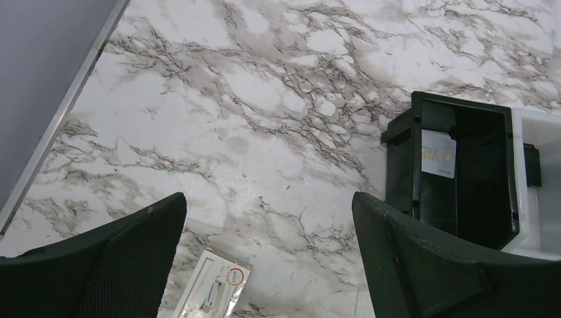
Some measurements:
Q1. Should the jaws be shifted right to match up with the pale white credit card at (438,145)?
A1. Yes

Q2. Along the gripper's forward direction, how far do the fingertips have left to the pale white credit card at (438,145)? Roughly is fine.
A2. Roughly 18 cm

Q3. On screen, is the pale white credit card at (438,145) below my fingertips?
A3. No

